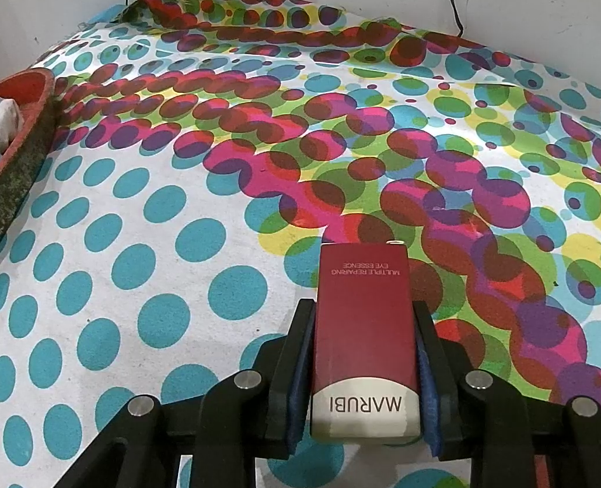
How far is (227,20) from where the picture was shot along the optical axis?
1.050 feet

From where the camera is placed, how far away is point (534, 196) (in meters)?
0.148

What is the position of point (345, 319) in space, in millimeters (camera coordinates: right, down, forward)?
(13, 22, 101)

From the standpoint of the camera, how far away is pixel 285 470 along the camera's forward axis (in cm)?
9.9

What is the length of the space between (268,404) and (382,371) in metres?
0.032

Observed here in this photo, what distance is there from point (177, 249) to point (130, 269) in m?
0.025

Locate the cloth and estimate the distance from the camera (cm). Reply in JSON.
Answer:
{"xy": [129, 292], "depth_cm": 14.6}

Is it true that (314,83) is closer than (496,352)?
No

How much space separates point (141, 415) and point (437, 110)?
211mm

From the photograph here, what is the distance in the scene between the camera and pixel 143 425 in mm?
68

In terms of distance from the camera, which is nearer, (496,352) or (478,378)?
(478,378)

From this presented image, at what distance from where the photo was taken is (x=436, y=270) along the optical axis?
13.5 centimetres

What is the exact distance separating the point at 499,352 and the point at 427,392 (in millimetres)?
51

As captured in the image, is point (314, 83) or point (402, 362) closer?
point (402, 362)

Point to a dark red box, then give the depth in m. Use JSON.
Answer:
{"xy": [363, 320], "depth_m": 0.100}

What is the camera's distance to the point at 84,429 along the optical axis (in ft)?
0.365

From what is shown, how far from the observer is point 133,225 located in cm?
16.9

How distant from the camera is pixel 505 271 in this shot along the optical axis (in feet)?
0.425

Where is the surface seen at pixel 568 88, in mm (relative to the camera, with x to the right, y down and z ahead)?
(201, -119, 200)
